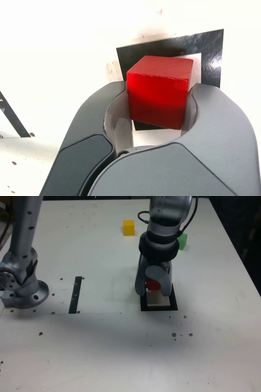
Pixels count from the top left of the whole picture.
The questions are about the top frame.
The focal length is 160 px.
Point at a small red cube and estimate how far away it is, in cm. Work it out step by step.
Position in the image: (159, 91)
Opposite edges: (127, 85), (186, 94)
Size in pixels = √((186 − 127)² + (94 − 85)²) = 60 px
Actual size ≈ 4.0 cm
Distance = focal length × actual size / size in pixels = 160 × 4.0 / 60 = 10.7 cm
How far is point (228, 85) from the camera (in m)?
0.160
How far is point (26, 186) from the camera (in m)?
0.335
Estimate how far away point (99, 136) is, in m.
0.073
